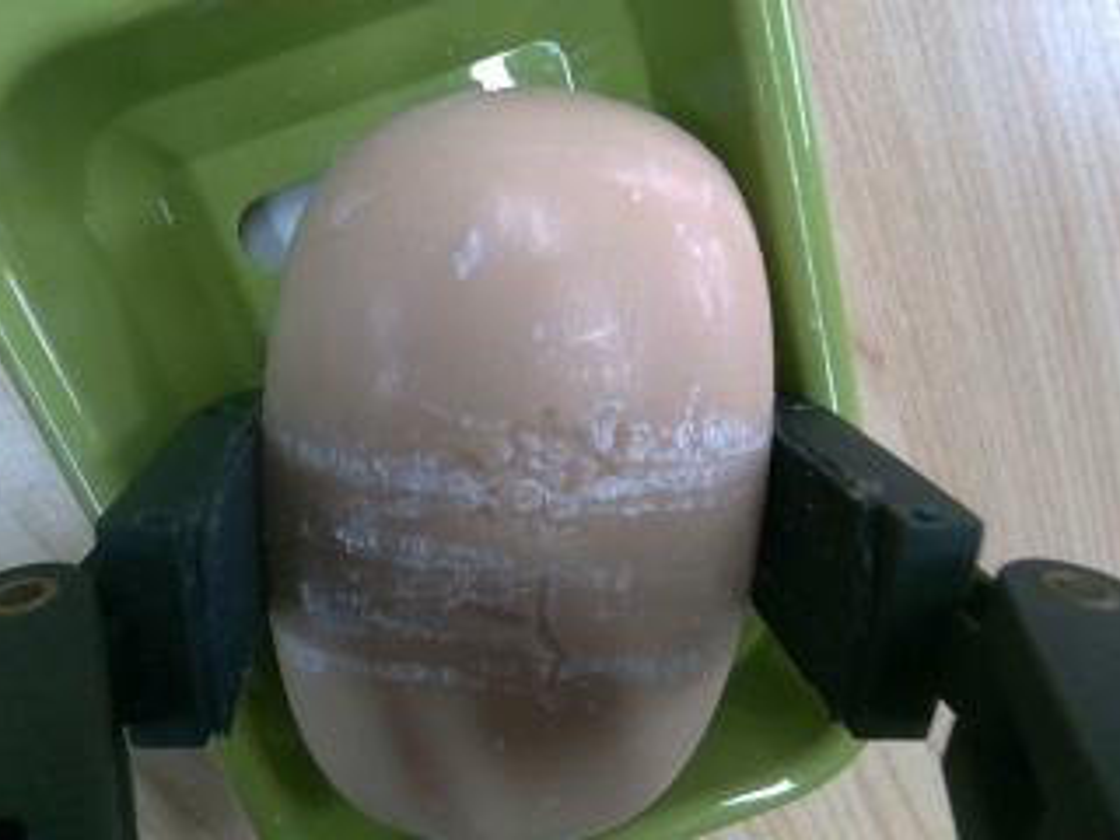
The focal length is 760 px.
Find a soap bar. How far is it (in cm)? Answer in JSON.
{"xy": [516, 425], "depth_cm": 7.2}
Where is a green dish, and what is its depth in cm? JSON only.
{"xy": [124, 113], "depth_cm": 9.3}
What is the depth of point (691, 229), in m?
0.073
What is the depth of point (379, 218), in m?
0.074
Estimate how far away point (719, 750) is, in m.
0.118
